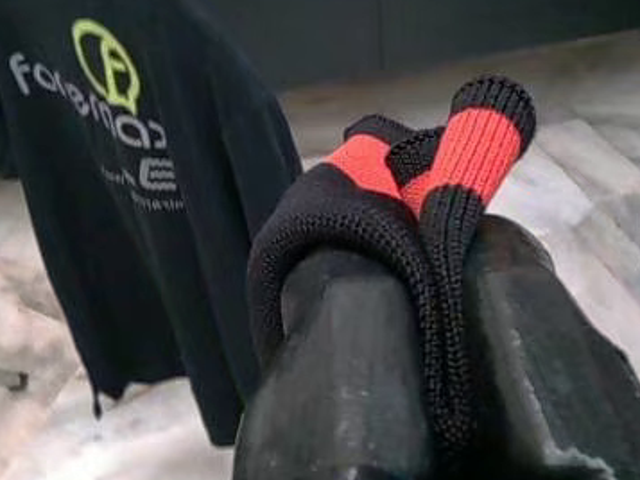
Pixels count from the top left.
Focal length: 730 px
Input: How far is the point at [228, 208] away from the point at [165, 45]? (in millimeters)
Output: That's roughly 118 millimeters.
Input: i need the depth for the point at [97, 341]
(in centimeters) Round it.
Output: That's 84 centimeters.
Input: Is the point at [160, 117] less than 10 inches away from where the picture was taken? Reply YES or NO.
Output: NO
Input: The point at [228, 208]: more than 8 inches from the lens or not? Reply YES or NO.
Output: YES
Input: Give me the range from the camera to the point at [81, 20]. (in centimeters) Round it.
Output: About 50 centimeters from the camera.
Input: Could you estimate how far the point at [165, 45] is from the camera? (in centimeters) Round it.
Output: Depth: 45 centimeters.
